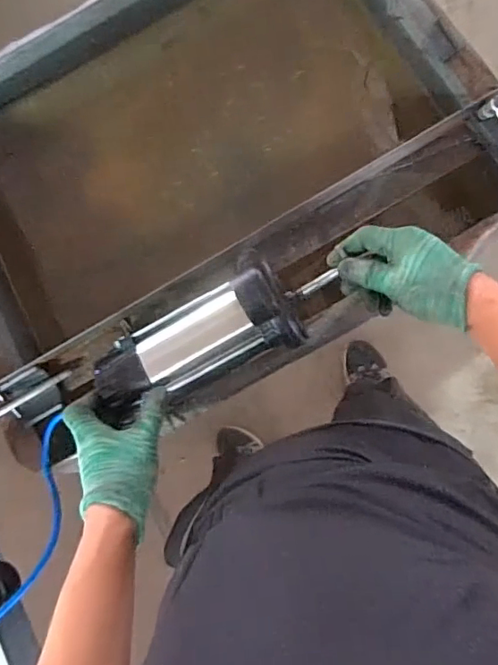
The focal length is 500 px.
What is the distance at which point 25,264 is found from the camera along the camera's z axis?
840 millimetres

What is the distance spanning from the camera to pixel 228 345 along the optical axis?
550 millimetres

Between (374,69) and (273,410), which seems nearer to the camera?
(374,69)

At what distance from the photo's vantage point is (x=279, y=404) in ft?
4.62

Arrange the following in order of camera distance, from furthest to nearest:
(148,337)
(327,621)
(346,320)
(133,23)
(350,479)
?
(133,23) → (346,320) → (148,337) → (350,479) → (327,621)

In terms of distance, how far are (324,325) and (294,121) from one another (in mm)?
409

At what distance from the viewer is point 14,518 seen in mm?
836

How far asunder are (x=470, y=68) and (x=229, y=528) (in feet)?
1.97

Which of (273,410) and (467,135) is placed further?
(273,410)

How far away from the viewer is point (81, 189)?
2.678ft

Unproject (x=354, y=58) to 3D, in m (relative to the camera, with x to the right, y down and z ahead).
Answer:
(0.176, -0.458, 0.769)

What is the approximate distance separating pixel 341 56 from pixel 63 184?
20.26 inches

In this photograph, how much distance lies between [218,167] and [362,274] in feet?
1.48

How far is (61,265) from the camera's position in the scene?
2.747 feet

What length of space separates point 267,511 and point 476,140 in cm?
49.4

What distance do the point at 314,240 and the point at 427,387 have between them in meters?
0.91

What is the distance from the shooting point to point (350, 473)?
0.42 metres

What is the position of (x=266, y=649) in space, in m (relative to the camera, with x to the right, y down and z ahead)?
(0.009, 0.151, 0.267)

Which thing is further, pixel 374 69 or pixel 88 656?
pixel 374 69

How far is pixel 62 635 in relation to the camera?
1.356 feet

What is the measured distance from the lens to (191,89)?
796 millimetres

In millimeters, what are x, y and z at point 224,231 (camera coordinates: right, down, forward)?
(-42, -182, 852)

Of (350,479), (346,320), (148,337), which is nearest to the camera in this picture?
(350,479)
